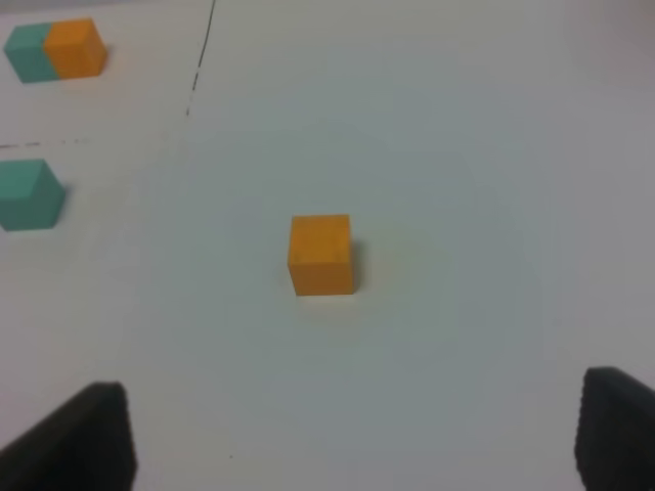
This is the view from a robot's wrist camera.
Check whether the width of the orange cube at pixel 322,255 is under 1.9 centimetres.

no

